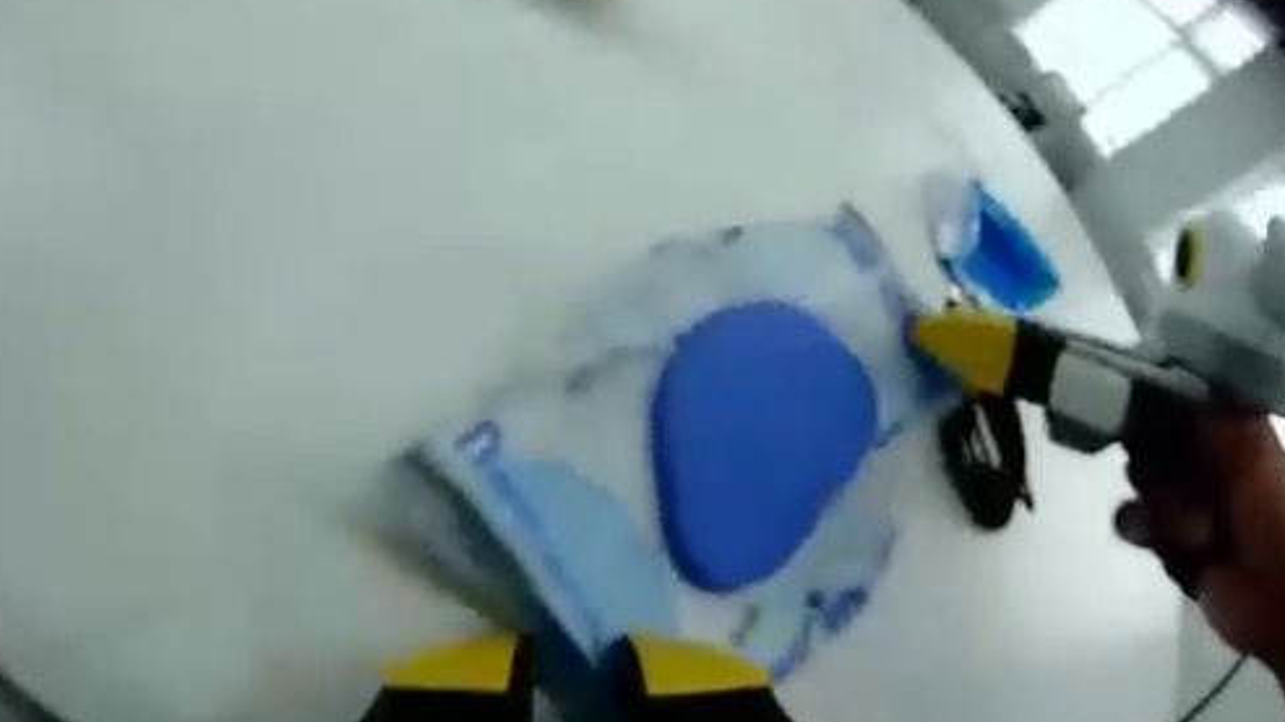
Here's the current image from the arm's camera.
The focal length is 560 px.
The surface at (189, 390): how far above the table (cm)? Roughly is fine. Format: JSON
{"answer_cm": 0}

